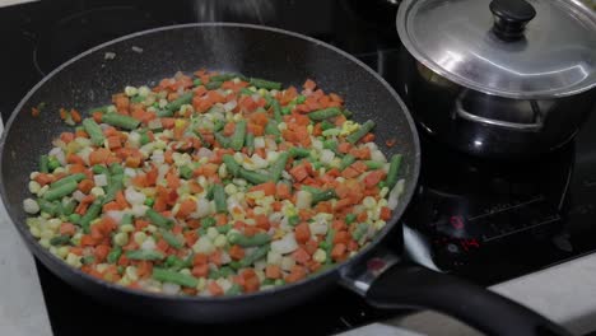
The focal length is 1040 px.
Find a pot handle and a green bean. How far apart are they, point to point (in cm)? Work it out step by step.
Pot handle: at (499, 122), depth ≈ 74.6 cm
Green bean: at (175, 278), depth ≈ 69.1 cm
Gap in the image plane ≈ 25.0 cm
Depth gap = 74.6 − 69.1 = 5.5 cm
Distance = √(gap in the image plane² + depth gap²) = √(25.0² + 5.5²) = 25.6 cm
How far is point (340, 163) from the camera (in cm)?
80.4
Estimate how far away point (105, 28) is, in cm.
92.7
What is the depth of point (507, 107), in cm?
74.0
